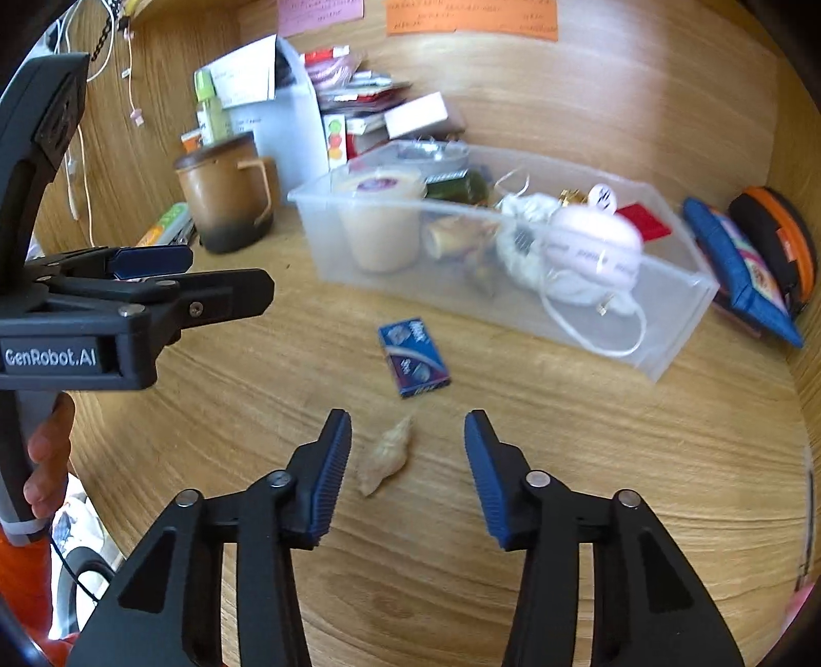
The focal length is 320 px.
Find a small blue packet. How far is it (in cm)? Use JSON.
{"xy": [414, 359], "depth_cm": 16.9}
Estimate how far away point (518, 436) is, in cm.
14.2
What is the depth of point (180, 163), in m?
0.205
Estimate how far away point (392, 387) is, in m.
0.166
